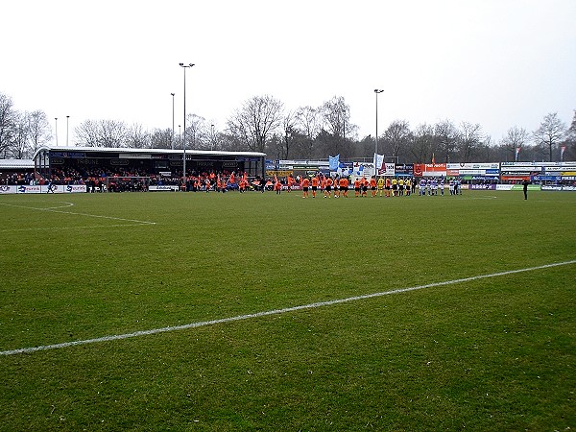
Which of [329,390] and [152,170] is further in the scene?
[152,170]

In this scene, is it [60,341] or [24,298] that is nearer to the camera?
[60,341]

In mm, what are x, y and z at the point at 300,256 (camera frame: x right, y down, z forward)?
(265, 836, 10438)

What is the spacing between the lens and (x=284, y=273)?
870cm

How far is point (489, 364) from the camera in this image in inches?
187

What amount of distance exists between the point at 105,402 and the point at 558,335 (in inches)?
182

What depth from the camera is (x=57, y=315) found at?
6082mm

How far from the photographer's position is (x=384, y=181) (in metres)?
48.6

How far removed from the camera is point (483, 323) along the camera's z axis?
19.6 feet

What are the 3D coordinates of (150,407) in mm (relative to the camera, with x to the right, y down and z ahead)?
(-1044, 1452, 3863)

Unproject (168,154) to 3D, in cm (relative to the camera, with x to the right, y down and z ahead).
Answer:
(-1432, -742, 6106)

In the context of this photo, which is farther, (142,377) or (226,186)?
(226,186)

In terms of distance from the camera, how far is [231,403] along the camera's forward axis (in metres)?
3.93

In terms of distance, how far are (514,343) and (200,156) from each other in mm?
60663

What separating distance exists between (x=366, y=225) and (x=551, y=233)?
217 inches

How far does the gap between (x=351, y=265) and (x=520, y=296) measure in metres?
3.09

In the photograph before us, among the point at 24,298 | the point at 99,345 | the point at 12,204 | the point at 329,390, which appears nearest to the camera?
the point at 329,390

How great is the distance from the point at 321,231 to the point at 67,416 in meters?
11.7

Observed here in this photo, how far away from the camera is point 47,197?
38.1 m

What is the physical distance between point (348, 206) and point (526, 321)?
21.5 meters

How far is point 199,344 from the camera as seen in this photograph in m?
5.19

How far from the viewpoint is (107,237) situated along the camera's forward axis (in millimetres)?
13438

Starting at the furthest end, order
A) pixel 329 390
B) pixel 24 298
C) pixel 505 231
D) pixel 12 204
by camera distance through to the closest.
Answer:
pixel 12 204 → pixel 505 231 → pixel 24 298 → pixel 329 390
